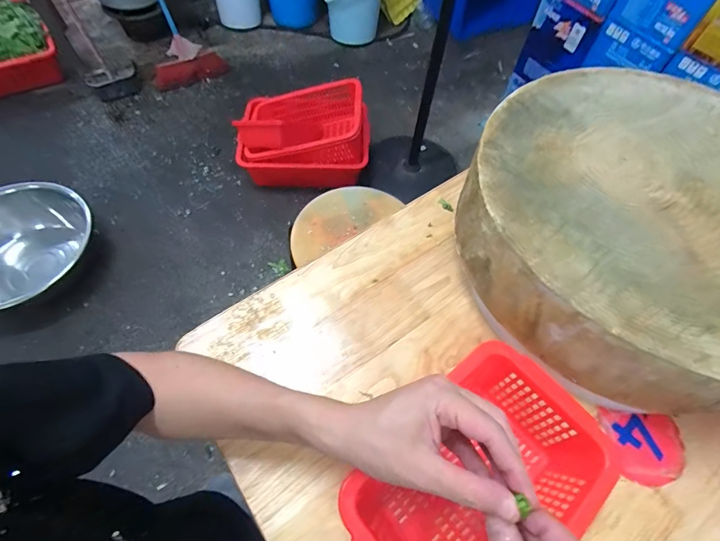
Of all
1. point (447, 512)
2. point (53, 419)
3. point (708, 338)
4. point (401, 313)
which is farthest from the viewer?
point (401, 313)

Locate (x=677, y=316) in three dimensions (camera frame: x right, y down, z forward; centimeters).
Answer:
(27.5, 4.0, 32.4)

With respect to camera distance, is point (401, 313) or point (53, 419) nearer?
point (53, 419)

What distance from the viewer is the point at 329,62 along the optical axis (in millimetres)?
1985

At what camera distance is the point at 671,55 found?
3.403 ft

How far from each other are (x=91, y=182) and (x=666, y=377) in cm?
192.3

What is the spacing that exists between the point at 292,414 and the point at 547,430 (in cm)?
27.0

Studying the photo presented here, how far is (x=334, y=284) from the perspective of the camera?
1.648 feet

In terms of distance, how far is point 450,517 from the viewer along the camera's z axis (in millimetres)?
375

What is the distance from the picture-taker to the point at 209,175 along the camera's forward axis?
1.57m

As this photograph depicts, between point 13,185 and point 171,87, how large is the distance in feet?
2.90

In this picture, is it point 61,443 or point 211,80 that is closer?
point 61,443

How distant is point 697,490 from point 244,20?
2.76 meters

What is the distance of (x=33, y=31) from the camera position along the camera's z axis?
1.87 metres

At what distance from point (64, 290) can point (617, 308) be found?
1.61m

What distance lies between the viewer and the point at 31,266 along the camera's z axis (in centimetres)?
137.4

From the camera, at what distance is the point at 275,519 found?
37.0 centimetres

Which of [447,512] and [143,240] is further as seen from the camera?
[143,240]

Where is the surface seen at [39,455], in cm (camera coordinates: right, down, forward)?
(-21.5, 12.4, 25.1)

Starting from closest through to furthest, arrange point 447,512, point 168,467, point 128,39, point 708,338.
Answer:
point 708,338, point 447,512, point 168,467, point 128,39

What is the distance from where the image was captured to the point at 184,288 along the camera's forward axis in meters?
1.37

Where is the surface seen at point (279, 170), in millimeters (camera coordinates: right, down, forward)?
(-311, -386, 1441)

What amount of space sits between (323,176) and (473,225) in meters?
1.15
